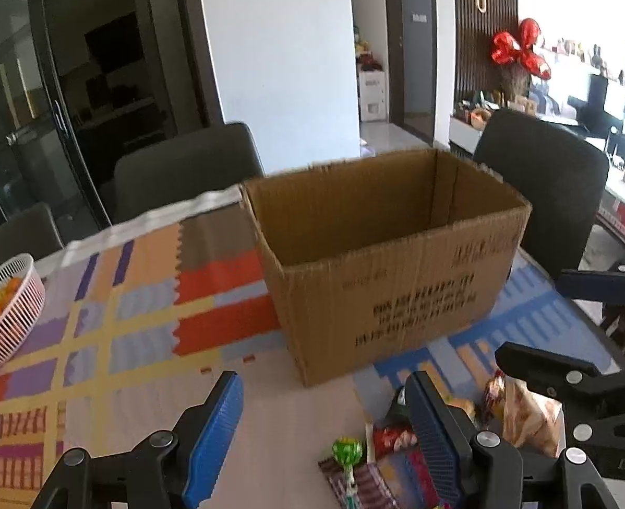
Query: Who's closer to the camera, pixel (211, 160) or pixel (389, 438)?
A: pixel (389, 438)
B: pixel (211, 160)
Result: A
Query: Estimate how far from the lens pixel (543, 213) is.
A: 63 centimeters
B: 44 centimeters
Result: A
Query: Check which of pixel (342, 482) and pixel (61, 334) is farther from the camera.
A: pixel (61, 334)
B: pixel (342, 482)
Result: A
